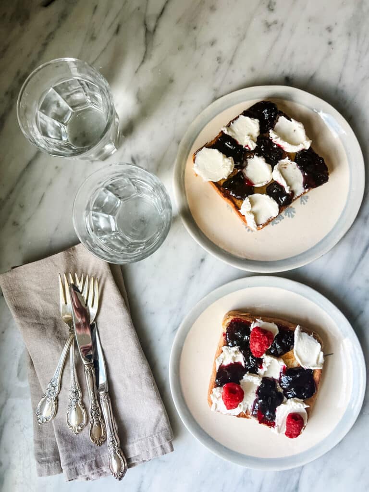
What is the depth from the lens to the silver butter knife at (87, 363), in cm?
48.0
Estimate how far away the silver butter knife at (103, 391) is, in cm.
47.8
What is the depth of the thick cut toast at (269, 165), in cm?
46.2
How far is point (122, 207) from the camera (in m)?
0.49
